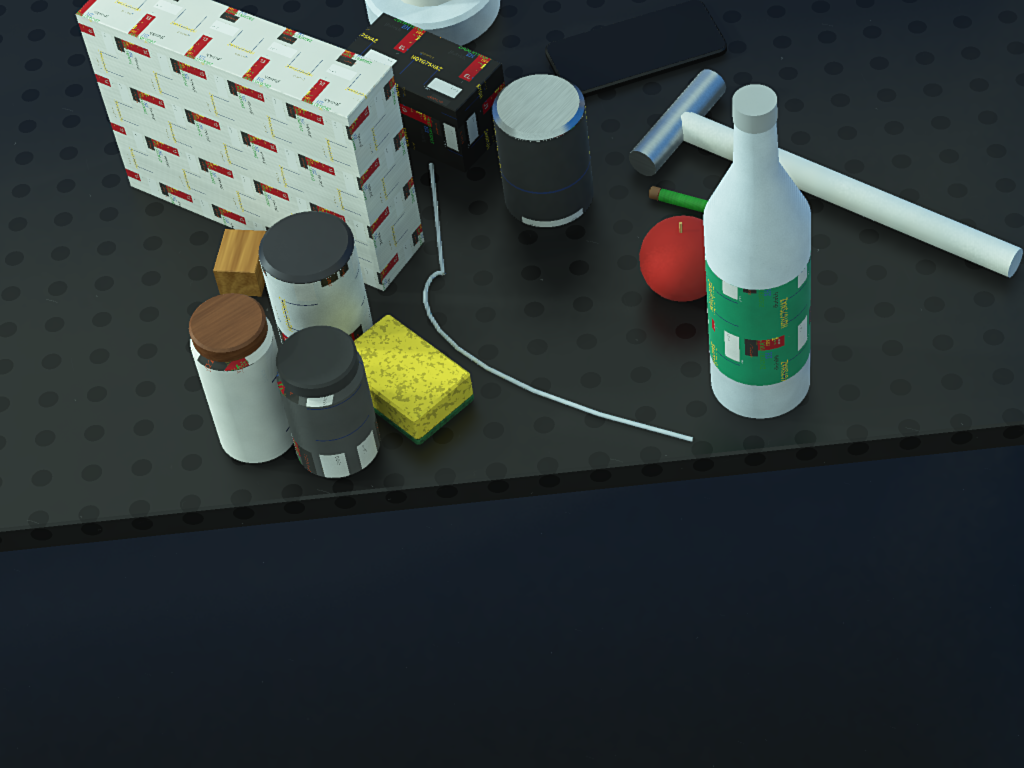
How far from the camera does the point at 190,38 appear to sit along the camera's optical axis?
182.1cm

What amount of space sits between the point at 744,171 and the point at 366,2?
58.0 centimetres

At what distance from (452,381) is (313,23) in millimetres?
470

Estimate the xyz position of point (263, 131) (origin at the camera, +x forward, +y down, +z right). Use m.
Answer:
(1.828, -0.196, -0.193)

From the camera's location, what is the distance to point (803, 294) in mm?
1700

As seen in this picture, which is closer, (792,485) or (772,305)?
(772,305)

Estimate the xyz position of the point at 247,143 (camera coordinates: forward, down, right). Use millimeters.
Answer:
(1854, -190, -209)

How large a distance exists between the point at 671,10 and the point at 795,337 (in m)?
0.455

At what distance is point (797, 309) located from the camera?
5.593 feet

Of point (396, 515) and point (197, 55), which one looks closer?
point (197, 55)

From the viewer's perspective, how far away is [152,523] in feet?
5.892

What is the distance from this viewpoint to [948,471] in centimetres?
255.7

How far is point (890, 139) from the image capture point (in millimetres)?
1956

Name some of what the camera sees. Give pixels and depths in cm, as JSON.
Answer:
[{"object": "sponge", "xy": [411, 380], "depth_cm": 180.2}, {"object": "can", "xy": [543, 150], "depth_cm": 185.5}]

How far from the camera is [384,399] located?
1.795m

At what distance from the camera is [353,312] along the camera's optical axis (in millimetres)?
1825

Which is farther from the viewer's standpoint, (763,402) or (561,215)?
(561,215)

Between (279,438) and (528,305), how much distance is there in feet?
0.773
